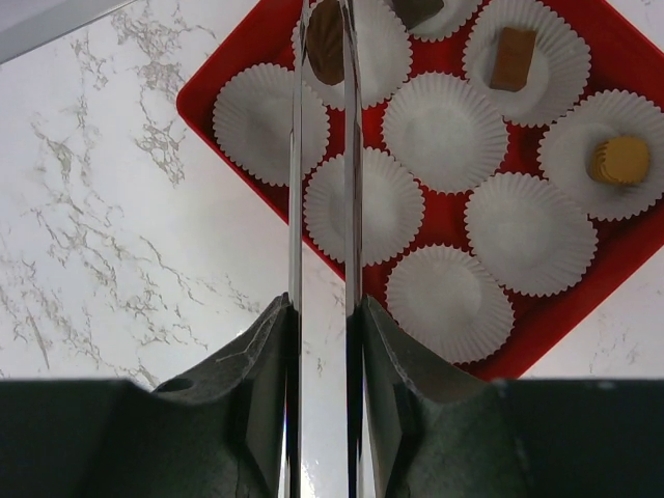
- the brown chocolate at 510,67 camera depth: 24 cm
- gripper tip distance to the red box at 628,62: 22 cm
- lateral gap to the brown chocolate at 510,67: 11 cm to the right
